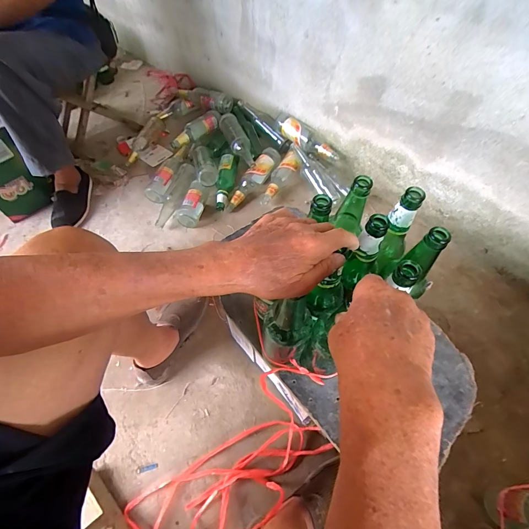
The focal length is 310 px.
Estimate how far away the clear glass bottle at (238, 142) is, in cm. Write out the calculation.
Edges: (223, 114), (251, 165)
Physical span ≈ 20.5 cm
Span in the image = √((251 − 223)² + (165 − 114)²) = 58 px
Depth = focal length × physical span / span in the image = 310 × 20.5 / 58 = 109.6 cm
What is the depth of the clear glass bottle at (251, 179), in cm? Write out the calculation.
Edges: (276, 151), (227, 210)
Physical span ≈ 26.4 cm
Span in the image = √((276 − 227)² + (210 − 151)²) = 77 px
Depth = focal length × physical span / span in the image = 310 × 26.4 / 77 = 106.3 cm
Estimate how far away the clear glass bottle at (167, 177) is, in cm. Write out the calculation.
Edges: (184, 145), (157, 203)
Physical span ≈ 23.0 cm
Span in the image = √((184 − 157)² + (203 − 145)²) = 64 px
Depth = focal length × physical span / span in the image = 310 × 23.0 / 64 = 111.4 cm
